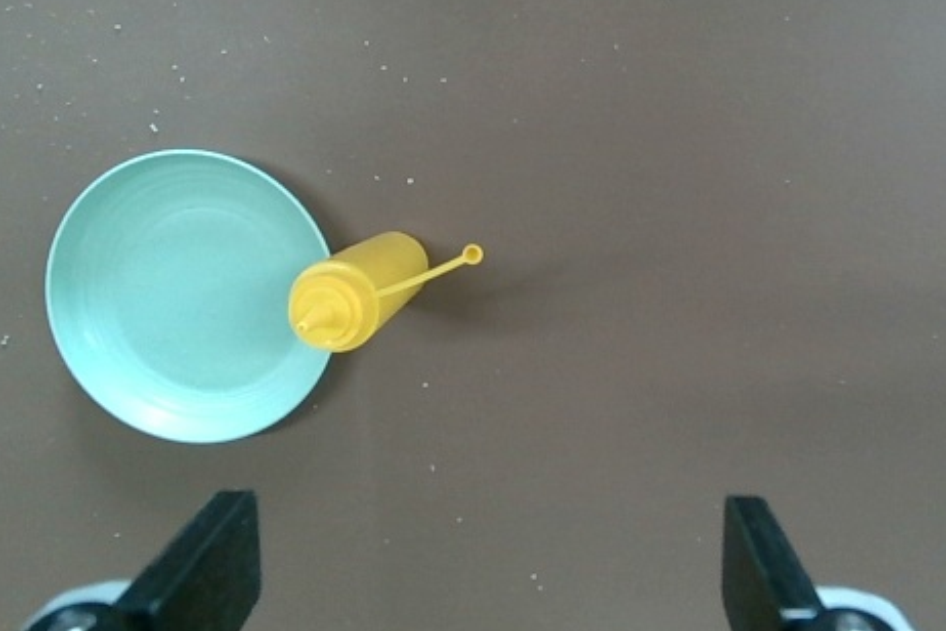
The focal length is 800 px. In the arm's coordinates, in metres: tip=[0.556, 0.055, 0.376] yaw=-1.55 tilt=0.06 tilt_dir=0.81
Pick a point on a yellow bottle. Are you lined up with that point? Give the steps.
Yellow bottle: at (359, 298)
Going straight down, the gripper lands at: (552, 270)
Error right in the image: about -0.092 m
Error up in the image: about 0.006 m (measured parallel to the ground, though from here the point appears below the landing spot)
Image right, in the arm's axes = (cos(yaw), sin(yaw)) = (cos(-1.55), sin(-1.55)) = (0.021, -1.000)
Image up, in the arm's axes = (-sin(yaw), cos(yaw)) = (1.000, 0.021)
Move = error right * image right + error up * image up = -0.092 * (0.021, -1.000) + 0.006 * (1.000, 0.021) = (0.004, 0.092) m
Goal = tip + move = (0.556, 0.055) + (0.004, 0.092) = (0.560, 0.147) m
Distance to move = sqrt(0.004^2 + 0.092^2) = 0.092 m
Lined up (within 0.02 m)? 0.092 >= 0.02, so no
